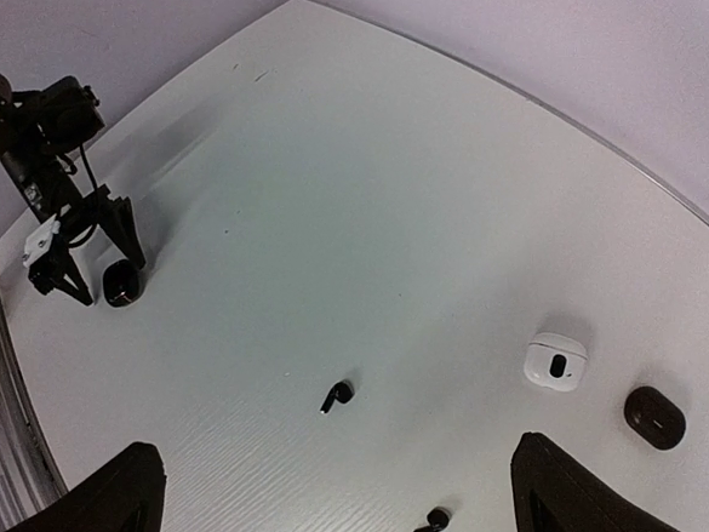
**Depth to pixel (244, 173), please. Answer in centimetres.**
47.1 cm.

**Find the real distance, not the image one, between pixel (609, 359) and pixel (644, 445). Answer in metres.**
0.086 m.

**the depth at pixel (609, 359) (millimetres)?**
318 mm.

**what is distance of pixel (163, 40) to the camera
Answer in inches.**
21.8 in.

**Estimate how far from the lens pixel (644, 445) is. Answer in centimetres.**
27.9 cm.

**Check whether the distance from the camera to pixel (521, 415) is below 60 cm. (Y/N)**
Y.

